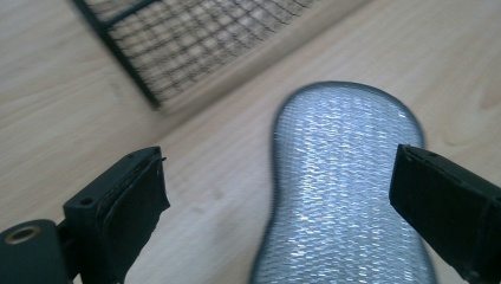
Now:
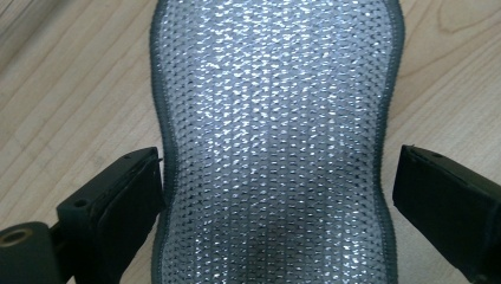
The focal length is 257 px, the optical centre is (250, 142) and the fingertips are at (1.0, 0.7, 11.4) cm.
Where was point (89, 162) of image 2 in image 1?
[212, 195]
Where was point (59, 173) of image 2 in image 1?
[190, 199]
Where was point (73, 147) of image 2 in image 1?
[204, 183]
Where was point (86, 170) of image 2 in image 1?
[209, 200]
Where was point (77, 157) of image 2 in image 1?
[205, 191]
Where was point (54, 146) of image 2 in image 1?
[191, 181]
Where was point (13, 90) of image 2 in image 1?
[173, 143]
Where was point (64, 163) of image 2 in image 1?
[195, 193]
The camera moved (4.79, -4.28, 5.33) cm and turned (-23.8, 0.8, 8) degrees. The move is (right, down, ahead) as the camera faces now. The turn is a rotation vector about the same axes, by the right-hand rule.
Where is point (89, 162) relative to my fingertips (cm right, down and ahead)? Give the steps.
Same point in image 1: (212, 195)
Lens distortion: small
Without the rotation = (212, 195) rotated by (23.8, -0.8, -8) degrees = (209, 92)
Shift in x = 209 − 89 = 120 px
Pixels from centre = 209 − 250 = -41 px
Depth = (focal length × move right − pixels from centre × move ahead) / shift = (257 × 4.79 − (-41) × 5.33) / 120 = (1231.03 − (-218.53)) / 120 = 1449.56 / 120 = 12.1 cm
Right of the camera = (x − centre x) × depth / focal length = (89 − 250) × 12.1 / 257 = -7.6 cm
Down from the camera = (y − centre y) × depth / focal length = (162 − 142) × 12.1 / 257 = 0.9 cm
From the fingertips = (right, down, depth) − fingertips = (-7.6, 0.9, 12.1) − (1.0, 0.7, 11.4) = (-8.6, 0.2, 0.7) cm
Would the fingertips close on that exact spot? no
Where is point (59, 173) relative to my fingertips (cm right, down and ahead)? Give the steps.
Same point in image 1: (190, 199)
Lens distortion: small
Without the rotation = (190, 199) rotated by (23.8, -0.8, -8) degrees = (188, 99)
Shift in x = 188 − 59 = 129 px
Pixels from centre = 188 − 250 = -62 px
Depth = (focal length × move right − pixels from centre × move ahead) / shift = (257 × 4.79 − (-62) × 5.33) / 129 = (1231.03 − (-330.46)) / 129 = 1561.49 / 129 = 12.1 cm
Right of the camera = (x − centre x) × depth / focal length = (59 − 250) × 12.1 / 257 = -9.0 cm
Down from the camera = (y − centre y) × depth / focal length = (173 − 142) × 12.1 / 257 = 1.5 cm
From the fingertips = (right, down, depth) − fingertips = (-9.0, 1.5, 12.1) − (1.0, 0.7, 11.4) = (-10.0, 0.8, 0.7) cm
Would the fingertips close on that exact spot? no
